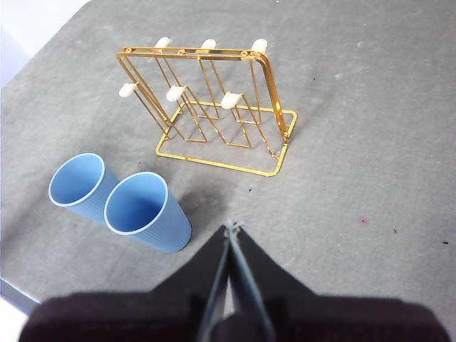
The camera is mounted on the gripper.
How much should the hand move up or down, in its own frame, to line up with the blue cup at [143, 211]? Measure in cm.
down 14.6 centimeters

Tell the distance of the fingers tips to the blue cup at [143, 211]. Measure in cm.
about 35.2 centimeters

